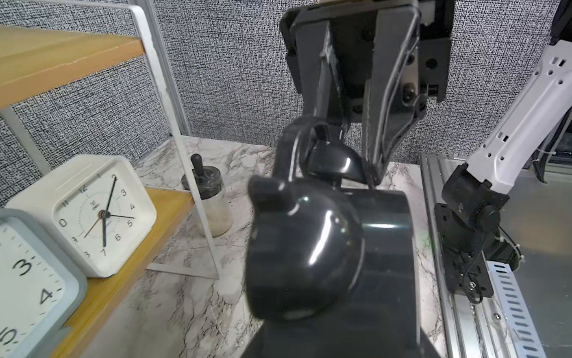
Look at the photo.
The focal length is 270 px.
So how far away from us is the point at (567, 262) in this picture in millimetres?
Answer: 412 mm.
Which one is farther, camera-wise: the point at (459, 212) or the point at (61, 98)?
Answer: The point at (61, 98).
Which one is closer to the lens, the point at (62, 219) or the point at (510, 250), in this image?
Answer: The point at (62, 219).
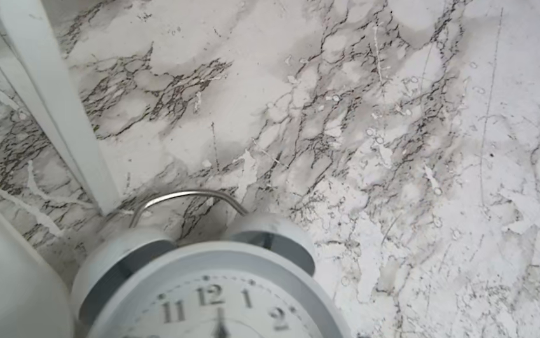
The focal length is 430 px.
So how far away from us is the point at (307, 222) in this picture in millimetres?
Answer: 250 mm.
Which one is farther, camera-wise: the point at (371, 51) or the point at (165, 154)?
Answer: The point at (371, 51).
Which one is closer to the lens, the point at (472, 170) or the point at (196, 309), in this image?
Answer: The point at (196, 309).
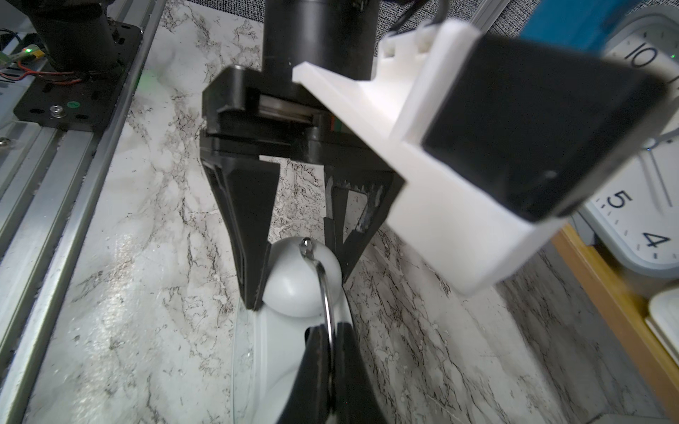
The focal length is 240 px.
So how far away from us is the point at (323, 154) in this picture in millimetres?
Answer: 100 mm.
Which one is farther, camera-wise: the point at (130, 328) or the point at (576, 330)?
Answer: The point at (576, 330).
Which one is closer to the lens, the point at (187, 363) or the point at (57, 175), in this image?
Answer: The point at (187, 363).
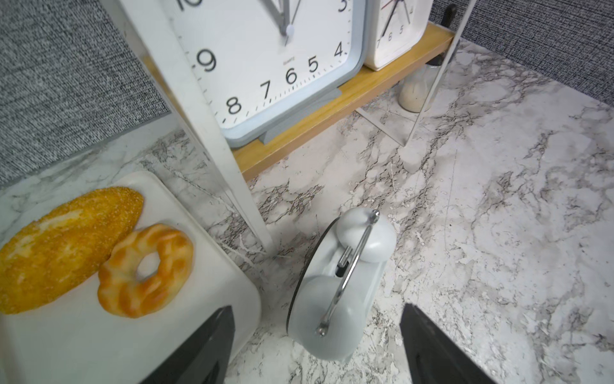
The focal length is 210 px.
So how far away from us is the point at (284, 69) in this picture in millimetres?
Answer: 153 mm.
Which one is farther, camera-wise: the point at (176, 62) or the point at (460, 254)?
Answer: The point at (460, 254).
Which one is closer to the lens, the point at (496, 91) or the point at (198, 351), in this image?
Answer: The point at (198, 351).
